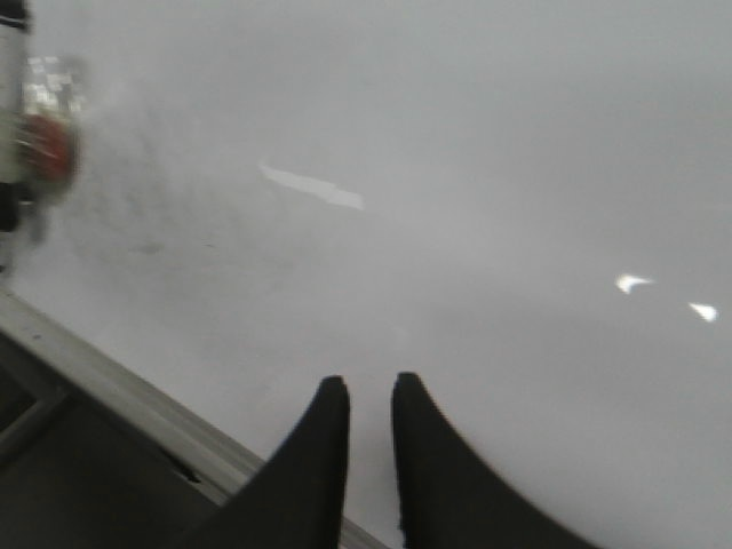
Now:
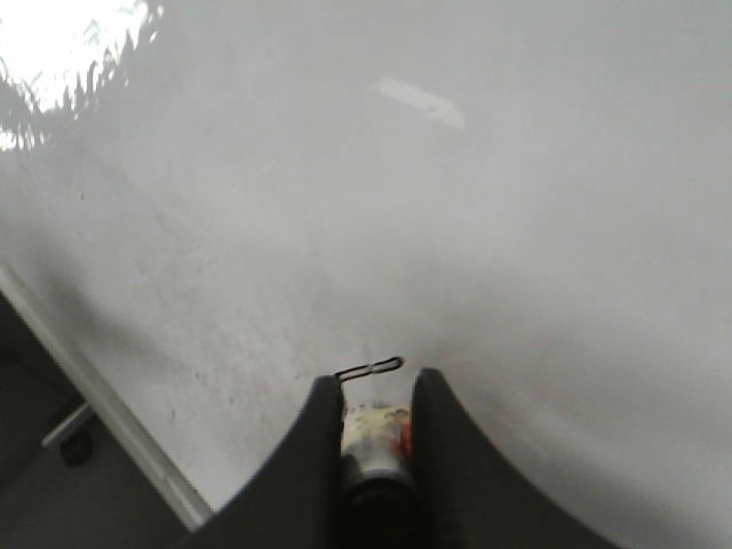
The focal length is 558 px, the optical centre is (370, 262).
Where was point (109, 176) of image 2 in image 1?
out of view
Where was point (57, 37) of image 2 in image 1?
out of view
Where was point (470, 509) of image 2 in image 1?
on the gripper
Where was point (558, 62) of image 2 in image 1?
out of view
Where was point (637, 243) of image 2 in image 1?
out of view
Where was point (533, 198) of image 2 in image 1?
out of view
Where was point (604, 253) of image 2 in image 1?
out of view
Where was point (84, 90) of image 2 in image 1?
out of view
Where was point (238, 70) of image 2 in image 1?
out of view
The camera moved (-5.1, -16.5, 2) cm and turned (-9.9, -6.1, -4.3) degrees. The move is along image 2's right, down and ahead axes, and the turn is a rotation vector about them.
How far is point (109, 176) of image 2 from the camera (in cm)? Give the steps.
Same point in image 1: out of view, so can't triangulate
Estimated depth: about 29.4 cm
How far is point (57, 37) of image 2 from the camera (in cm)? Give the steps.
Same point in image 1: out of view, so can't triangulate
Estimated depth: about 30.6 cm
